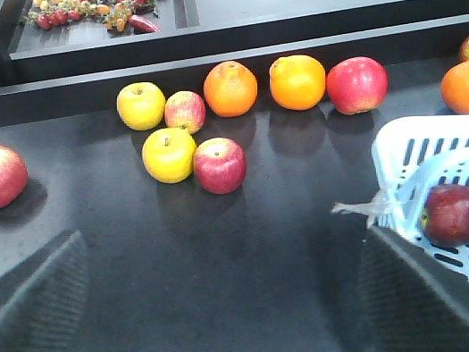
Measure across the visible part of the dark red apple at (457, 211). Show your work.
True size ≈ 7.1 cm
Opposite edges: (457, 184), (457, 245)
Size in the image = 245 - 184 = 61 px
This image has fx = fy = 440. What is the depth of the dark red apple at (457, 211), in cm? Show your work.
Distance from the camera = focal length * true size / size in the image = 440 * 7.1 / 61 = 51.2 cm
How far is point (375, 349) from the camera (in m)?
0.48
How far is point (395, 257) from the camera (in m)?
0.10
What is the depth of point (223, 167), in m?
0.60
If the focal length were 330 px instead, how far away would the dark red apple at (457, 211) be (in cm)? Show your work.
Distance from the camera = focal length * true size / size in the image = 330 * 7.1 / 61 = 38.4 cm
